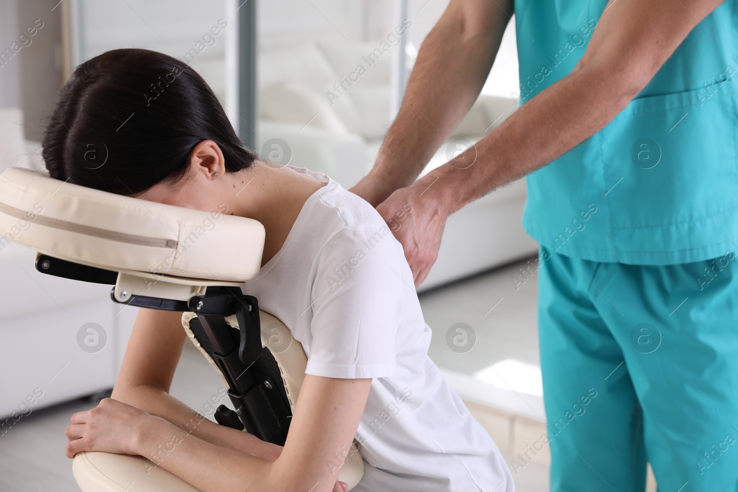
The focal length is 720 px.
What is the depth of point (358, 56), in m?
2.752
